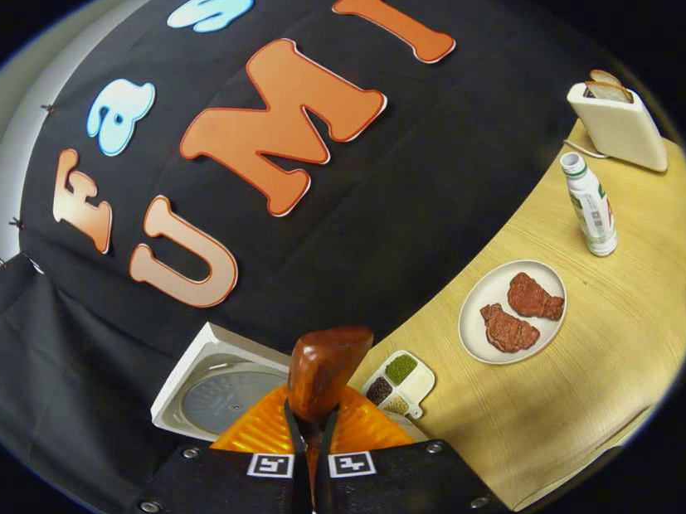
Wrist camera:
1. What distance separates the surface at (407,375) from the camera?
about 463 millimetres
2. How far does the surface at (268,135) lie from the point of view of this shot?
about 438 millimetres
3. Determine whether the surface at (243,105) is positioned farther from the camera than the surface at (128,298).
nope
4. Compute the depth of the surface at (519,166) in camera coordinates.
about 495 millimetres
